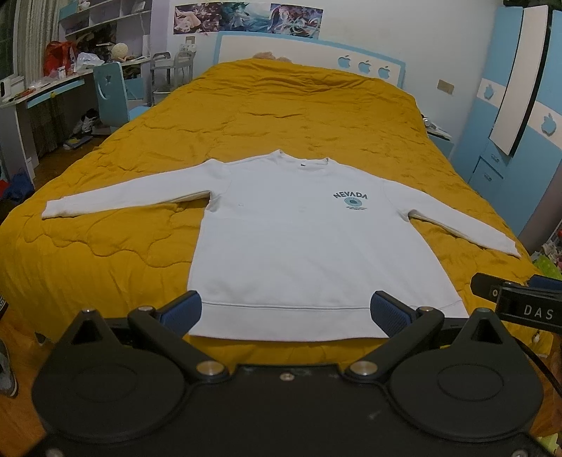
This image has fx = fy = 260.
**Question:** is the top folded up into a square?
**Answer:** No, it's spread out flat.

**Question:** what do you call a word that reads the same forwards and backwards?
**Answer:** A palindrome.

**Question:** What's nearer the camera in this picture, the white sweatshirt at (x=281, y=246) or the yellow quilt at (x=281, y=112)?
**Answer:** The white sweatshirt, I think.

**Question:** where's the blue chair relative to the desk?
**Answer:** The blue chair is next to the desk, on the left side of the room.

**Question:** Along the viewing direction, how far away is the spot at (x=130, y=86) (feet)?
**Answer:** 5.0 feet from the camera.

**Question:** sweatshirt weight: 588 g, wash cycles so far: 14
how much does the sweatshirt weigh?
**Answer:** The sweatshirt weighs 588 g.

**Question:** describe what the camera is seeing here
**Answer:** A white long-sleeved sweatshirt is laid flat on a bed with a yellow quilt in a bedroom, with a dark gripper in the foreground.

